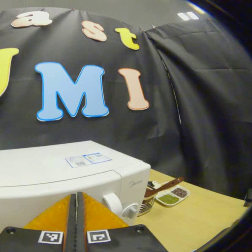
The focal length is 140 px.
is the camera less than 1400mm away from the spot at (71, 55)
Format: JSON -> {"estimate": true}
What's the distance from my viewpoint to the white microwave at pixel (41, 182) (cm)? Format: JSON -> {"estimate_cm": 15.1}
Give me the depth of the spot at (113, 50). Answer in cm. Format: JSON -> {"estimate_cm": 76.3}
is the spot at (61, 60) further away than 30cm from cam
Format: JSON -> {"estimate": true}
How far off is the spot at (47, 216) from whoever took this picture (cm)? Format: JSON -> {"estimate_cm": 7.4}
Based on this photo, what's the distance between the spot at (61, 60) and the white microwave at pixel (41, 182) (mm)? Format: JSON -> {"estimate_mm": 619}
